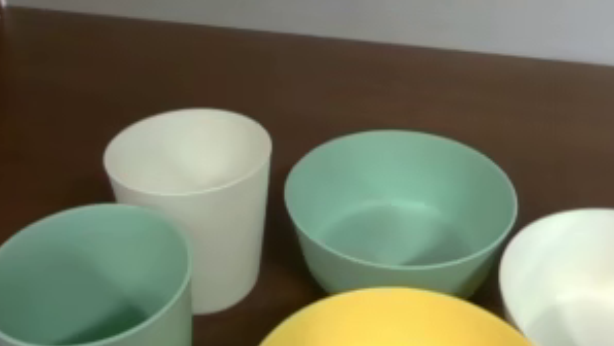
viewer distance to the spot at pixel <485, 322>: 27 cm
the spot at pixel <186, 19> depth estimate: 68 cm
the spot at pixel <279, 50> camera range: 62 cm
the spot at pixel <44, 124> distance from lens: 52 cm
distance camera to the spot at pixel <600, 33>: 57 cm
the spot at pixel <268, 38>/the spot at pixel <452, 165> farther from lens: the spot at pixel <268, 38>
